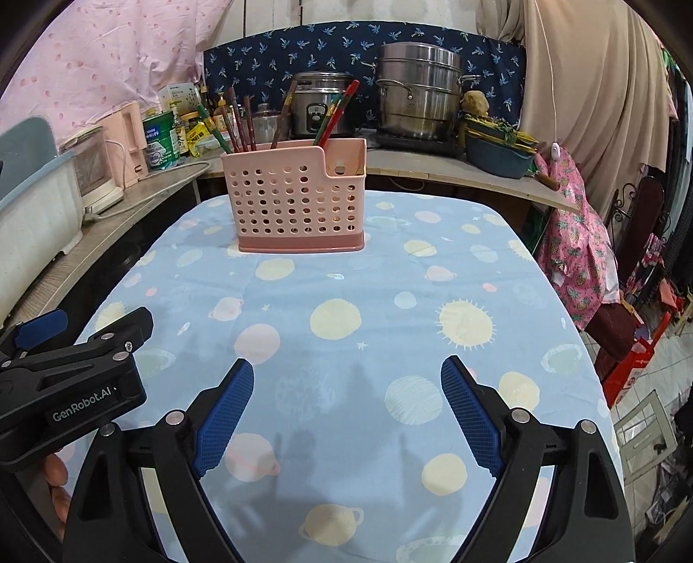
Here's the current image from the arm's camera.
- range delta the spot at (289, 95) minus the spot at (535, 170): -48.1 cm
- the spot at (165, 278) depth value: 32.9 cm
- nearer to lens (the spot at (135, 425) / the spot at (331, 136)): the spot at (135, 425)
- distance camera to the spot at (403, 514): 13.6 cm
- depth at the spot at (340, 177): 30.3 cm
